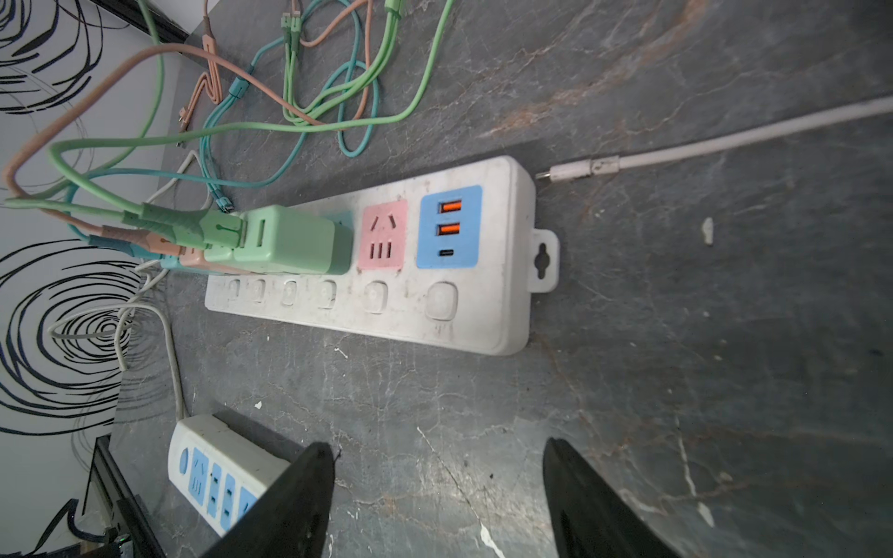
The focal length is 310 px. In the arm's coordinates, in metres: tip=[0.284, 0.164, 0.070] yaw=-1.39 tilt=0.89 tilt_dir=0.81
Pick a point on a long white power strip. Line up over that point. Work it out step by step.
Long white power strip: at (387, 308)
Going straight down, the gripper lands at: (511, 418)
Offset right in the picture ≈ -0.050 m
Offset up in the picture ≈ 0.048 m
Picture right, in the arm's axes = (cos(yaw), sin(yaw)) = (cos(-1.39), sin(-1.39)) = (0.180, -0.984)
Picture up, in the arm's axes = (-sin(yaw), cos(yaw)) = (0.984, 0.180)
Move = offset right * picture right + offset up * picture up = -0.050 * (0.180, -0.984) + 0.048 * (0.984, 0.180) = (0.038, 0.058) m
Goal = tip + move = (0.284, 0.164) + (0.038, 0.058) = (0.322, 0.222) m
Distance to move = sqrt(0.038^2 + 0.058^2) = 0.069 m
Already lined up (within 0.02 m)? 0.069 >= 0.02, so no
